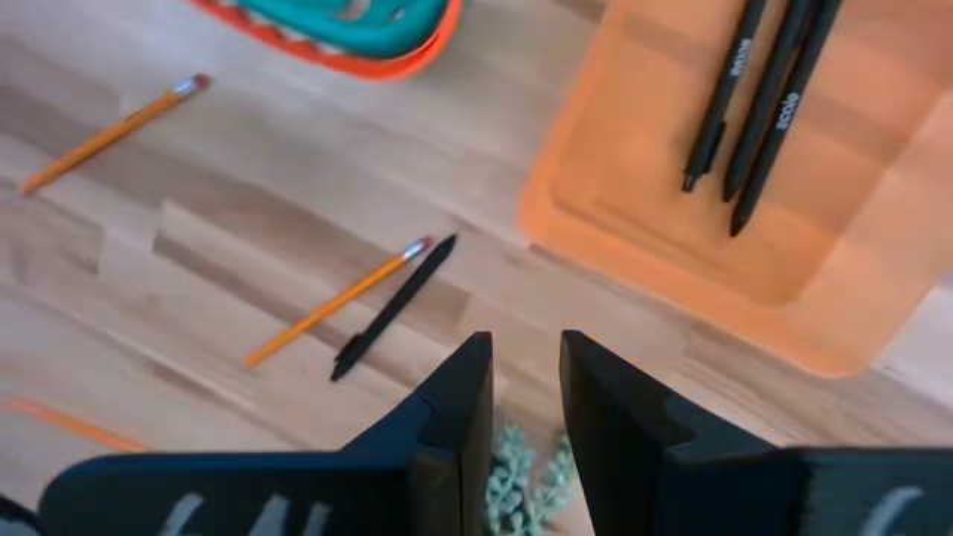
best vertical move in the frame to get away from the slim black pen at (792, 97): down
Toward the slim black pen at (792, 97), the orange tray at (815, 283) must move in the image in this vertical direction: up.
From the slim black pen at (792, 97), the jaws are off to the left as seen in the photo.
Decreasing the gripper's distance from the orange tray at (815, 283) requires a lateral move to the right.
